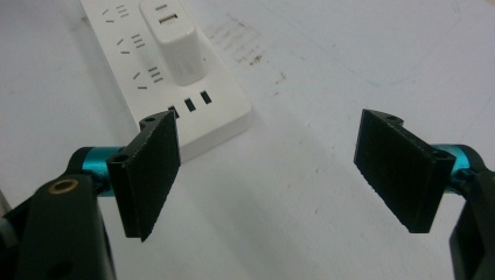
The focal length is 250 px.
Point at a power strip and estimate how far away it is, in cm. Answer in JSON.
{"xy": [210, 103], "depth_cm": 20.0}
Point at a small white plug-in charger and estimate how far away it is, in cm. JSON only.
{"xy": [169, 21], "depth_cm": 16.7}
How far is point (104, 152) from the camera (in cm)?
8.3
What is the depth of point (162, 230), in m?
0.190
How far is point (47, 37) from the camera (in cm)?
26.2
